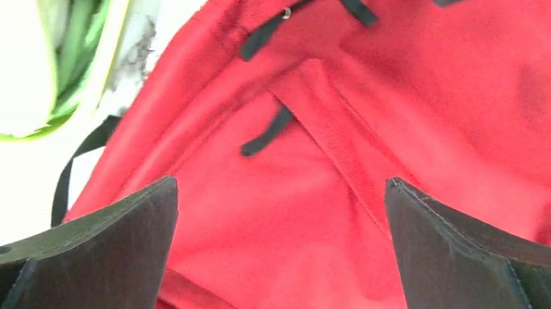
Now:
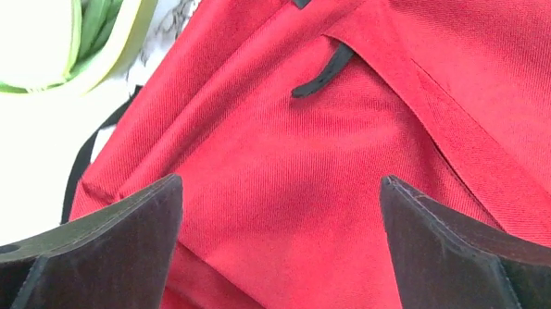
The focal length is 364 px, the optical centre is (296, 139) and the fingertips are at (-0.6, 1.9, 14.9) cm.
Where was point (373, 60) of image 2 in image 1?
[308, 122]
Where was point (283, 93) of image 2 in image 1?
[234, 142]
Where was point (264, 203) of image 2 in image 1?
[220, 233]
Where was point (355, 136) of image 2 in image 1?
[295, 181]
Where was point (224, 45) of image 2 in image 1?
[181, 97]
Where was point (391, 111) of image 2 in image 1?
[324, 162]
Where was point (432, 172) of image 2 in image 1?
[357, 214]
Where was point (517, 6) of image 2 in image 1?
[426, 71]
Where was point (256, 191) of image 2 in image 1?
[212, 225]
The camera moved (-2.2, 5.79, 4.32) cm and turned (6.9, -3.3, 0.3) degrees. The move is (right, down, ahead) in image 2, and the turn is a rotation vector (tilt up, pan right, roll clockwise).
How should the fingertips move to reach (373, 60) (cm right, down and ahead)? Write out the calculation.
Match in image 1: (308, 122)
Lens distortion: small
With the camera's turn undone = (308, 122) rotated by (-6.9, 3.3, -0.3) degrees = (329, 166)
Parallax in y = 166 − 60 = 106 px
Pixels from centre = 166 − 139 = 27 px
Depth = (focal length × move down − pixels from centre × move ahead) / parallax = (364 × 5.79 − 27 × 4.32) / 106 = (2107.56 − 116.64) / 106 = 1990.92 / 106 = 18.8 cm
Right of the camera = (x − centre x) × depth / focal length = (373 − 296) × 18.8 / 364 = 4.0 cm
Down from the camera = (y − centre y) × depth / focal length = (60 − 139) × 18.8 / 364 = -4.1 cm
Offset = (right, down, depth) − fingertips = (4.0, -4.1, 18.8) − (-0.6, 1.9, 14.9) = (4.6, -6.0, 3.9) cm
Between the fingers? no
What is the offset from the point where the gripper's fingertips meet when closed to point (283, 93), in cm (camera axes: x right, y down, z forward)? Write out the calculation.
Match in image 1: (234, 142)
Lens distortion: small
With the camera's turn undone = (234, 142) rotated by (-6.9, 3.3, -0.3) degrees = (255, 186)
Parallax in y = 186 − 93 = 93 px
Pixels from centre = 186 − 139 = 47 px
Depth = (focal length × move down − pixels from centre × move ahead) / parallax = (364 × 5.79 − 47 × 4.32) / 93 = (2107.56 − 203.04) / 93 = 1904.52 / 93 = 20.5 cm
Right of the camera = (x − centre x) × depth / focal length = (283 − 296) × 20.5 / 364 = -0.7 cm
Down from the camera = (y − centre y) × depth / focal length = (93 − 139) × 20.5 / 364 = -2.6 cm
Offset = (right, down, depth) − fingertips = (-0.7, -2.6, 20.5) − (-0.6, 1.9, 14.9) = (-0.1, -4.5, 5.6) cm
Between the fingers? no
